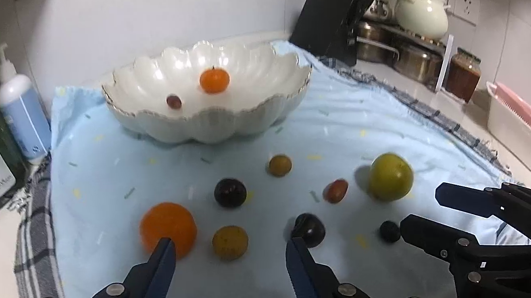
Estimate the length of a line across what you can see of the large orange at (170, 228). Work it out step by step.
True span: about 4.4 cm
Opposite edges: (139, 224), (196, 233)
Apparent span = sqrt((196 - 139)^2 + (233 - 224)^2) = 58 px
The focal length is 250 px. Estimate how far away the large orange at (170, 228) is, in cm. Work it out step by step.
Distance = focal length * true span / apparent span = 250 * 4.4 / 58 = 19.0 cm
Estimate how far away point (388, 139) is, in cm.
29.0
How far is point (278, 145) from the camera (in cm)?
28.3
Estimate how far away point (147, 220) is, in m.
0.18
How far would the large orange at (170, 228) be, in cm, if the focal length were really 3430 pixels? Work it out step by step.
Distance = focal length * true span / apparent span = 3430 * 4.4 / 58 = 260.2 cm
